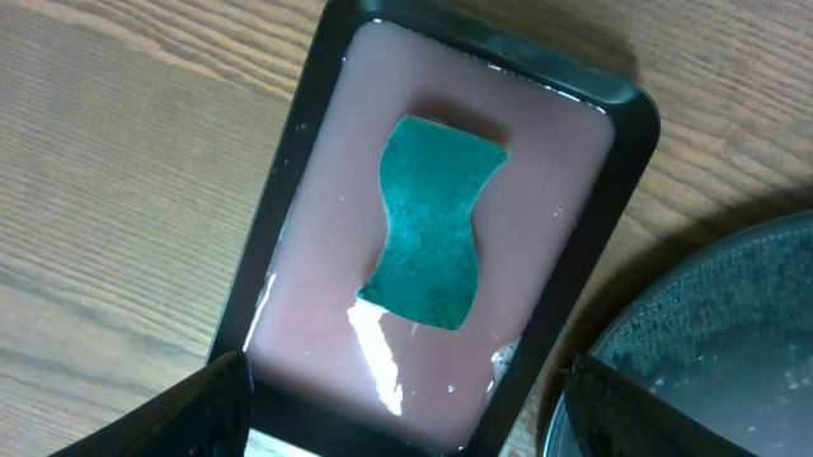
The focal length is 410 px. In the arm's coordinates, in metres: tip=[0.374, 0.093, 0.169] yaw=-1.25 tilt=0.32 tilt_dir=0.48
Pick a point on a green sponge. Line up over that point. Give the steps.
Green sponge: pixel (433, 222)
Going straight down, the gripper lands at: (421, 252)
Error right in the image ≈ 0.007 m
Error up in the image ≈ 0.018 m
Image right, in the arm's axes = (cos(yaw), sin(yaw)) = (cos(-1.25), sin(-1.25)) = (0.315, -0.949)
Image up, in the arm's axes = (-sin(yaw), cos(yaw)) = (0.949, 0.315)
Move = error right × image right + error up × image up = 0.007 × (0.315, -0.949) + 0.018 × (0.949, 0.315) = (0.019, -0.001) m
Goal = tip + move = (0.374, 0.093) + (0.019, -0.001) = (0.393, 0.092) m
Distance to move = √(0.019² + (-0.001)²) = 0.019 m
Lined up already (within 0.02 m)? 0.019 < 0.02, so yes
